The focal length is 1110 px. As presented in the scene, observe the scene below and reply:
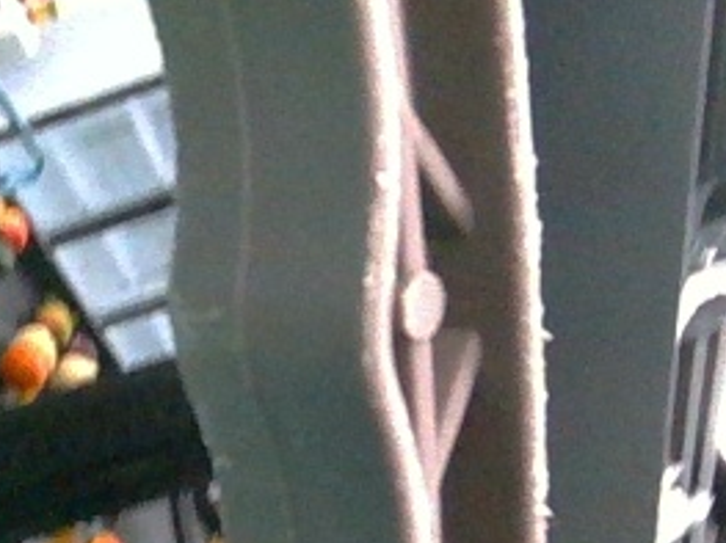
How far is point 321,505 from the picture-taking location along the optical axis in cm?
6.2

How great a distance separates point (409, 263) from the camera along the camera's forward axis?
65mm

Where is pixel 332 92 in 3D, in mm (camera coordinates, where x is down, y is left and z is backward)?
(-10, 2, -62)

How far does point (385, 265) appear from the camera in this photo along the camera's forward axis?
0.203ft

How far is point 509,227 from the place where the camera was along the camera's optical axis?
0.224 feet

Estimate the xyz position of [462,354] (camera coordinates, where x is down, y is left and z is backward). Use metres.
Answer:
(0.005, -0.006, -0.067)

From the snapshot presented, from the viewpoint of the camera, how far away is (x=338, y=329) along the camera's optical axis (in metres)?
0.06

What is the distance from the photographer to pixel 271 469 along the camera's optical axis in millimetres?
63

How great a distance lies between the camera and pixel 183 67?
6.5cm

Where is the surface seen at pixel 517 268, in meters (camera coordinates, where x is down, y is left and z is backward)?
(0.000, -0.009, -0.068)

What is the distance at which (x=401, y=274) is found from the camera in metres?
0.07

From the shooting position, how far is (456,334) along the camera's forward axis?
6.8cm
